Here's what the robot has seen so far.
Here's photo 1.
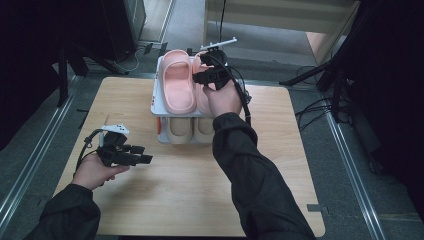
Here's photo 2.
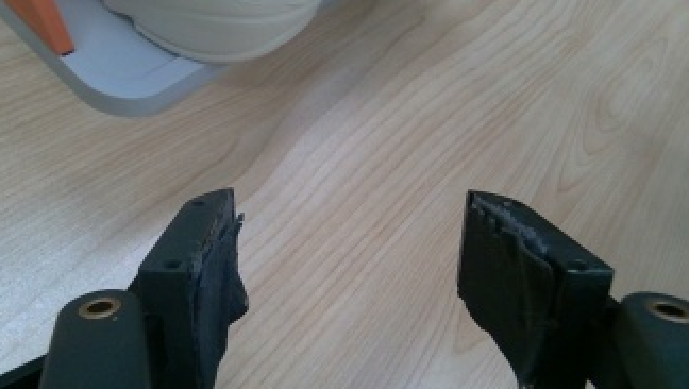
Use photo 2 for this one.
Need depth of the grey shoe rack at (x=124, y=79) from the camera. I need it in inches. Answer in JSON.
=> {"value_in": 6.7}
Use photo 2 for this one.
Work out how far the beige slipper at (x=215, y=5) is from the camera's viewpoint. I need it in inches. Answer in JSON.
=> {"value_in": 6.4}
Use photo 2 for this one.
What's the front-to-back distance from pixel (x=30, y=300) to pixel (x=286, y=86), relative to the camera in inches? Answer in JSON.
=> {"value_in": 3.3}
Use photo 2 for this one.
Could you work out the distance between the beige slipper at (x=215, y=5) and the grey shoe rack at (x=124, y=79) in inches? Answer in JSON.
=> {"value_in": 1.8}
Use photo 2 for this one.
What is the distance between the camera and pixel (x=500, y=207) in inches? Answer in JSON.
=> {"value_in": 3.8}
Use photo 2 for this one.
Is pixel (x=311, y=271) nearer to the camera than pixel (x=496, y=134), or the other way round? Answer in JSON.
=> {"value": "pixel (x=311, y=271)"}
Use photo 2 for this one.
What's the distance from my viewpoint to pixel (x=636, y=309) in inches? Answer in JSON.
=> {"value_in": 2.8}
